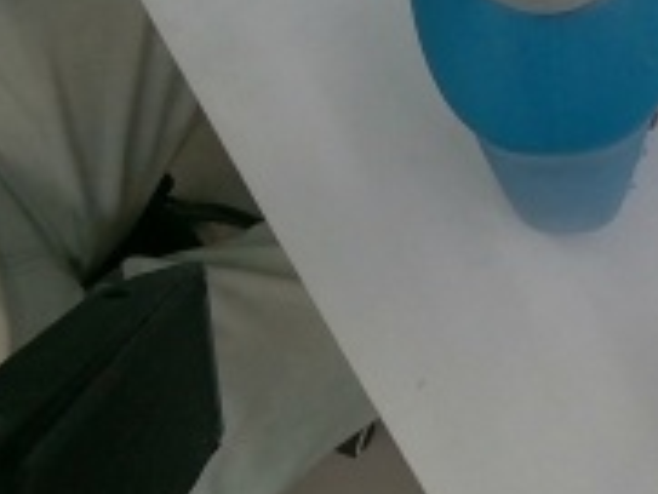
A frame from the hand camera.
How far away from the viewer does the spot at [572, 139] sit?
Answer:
Close to 13.8cm.
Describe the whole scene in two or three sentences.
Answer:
A blue container with a paler, tapered lower part stands on a plain white tabletop that fills much of the view. Beyond the table's slanted edge, pale fabric that looks like someone's trousers is visible. A dark, angular object is in the lower left corner.
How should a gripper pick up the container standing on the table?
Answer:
Gently, by its sides, keeping upright
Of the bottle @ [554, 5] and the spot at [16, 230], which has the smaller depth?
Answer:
That's the bottle @ [554, 5].
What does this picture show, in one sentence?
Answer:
It shows a blue container on a white table, with light-coloured clothing and a dark angular object beside the table's edge.
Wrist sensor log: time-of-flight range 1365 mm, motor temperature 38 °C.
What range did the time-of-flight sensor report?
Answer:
The time-of-flight sensor reported 1365 mm.
